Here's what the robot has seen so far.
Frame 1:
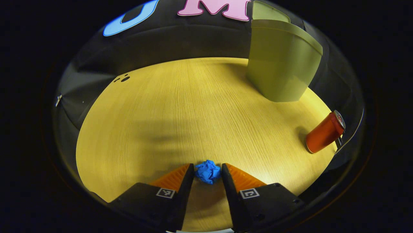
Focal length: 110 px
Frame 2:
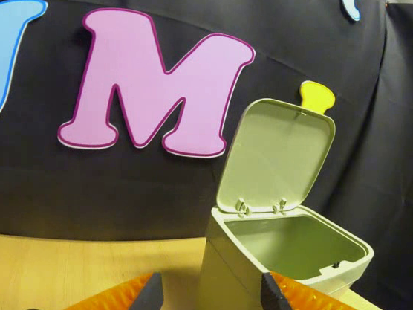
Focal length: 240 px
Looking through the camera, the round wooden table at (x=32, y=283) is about three hundred thirty-eight millimetres away.
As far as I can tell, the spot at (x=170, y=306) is four hundred millimetres from the camera.
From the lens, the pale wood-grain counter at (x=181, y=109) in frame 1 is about two hundred twenty-eight millimetres away.
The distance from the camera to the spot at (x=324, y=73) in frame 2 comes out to five hundred eighty-five millimetres.
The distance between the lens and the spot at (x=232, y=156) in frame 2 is three hundred twenty-two millimetres.
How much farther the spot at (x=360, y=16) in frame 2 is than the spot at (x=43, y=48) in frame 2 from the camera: two hundred fifty-two millimetres.
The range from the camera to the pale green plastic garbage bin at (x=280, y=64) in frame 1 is one hundred seventy-six millimetres.
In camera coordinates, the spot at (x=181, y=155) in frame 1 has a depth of one hundred fifty-five millimetres.
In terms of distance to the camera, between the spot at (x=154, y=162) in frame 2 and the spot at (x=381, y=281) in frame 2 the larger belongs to the spot at (x=381, y=281) in frame 2.
